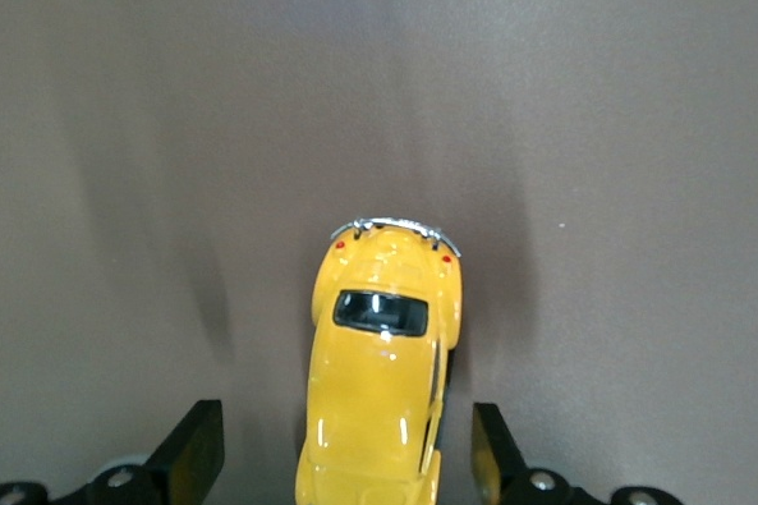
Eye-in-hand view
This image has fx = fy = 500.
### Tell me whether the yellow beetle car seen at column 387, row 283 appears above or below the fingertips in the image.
In the image, the yellow beetle car seen at column 387, row 283 is above the fingertips.

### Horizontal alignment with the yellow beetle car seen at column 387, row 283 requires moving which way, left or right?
Right.

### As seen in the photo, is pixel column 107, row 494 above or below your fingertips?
In the photo, pixel column 107, row 494 is below the fingertips.

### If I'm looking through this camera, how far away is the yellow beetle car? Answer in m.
Maybe 0.142 meters.

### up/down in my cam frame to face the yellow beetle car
Camera frame says up.

